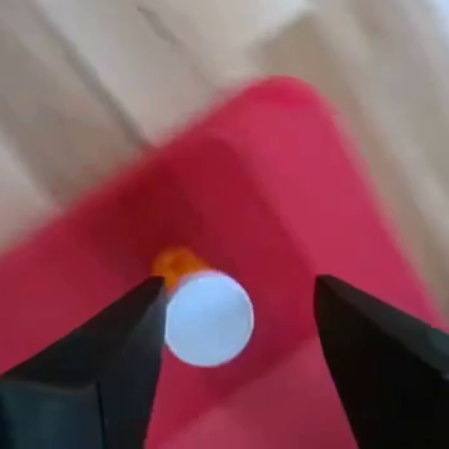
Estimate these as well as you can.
Prompt: What translation of the gripper, in its own frame, lands the fingertips on the white-capped bottle at <208, 318>? No need to be exact. Reply in plain English.
Response: Using the gripper's own axes, the move from the fingertips to the white-capped bottle at <208, 318> is 1cm left, 0cm down and 1cm back.

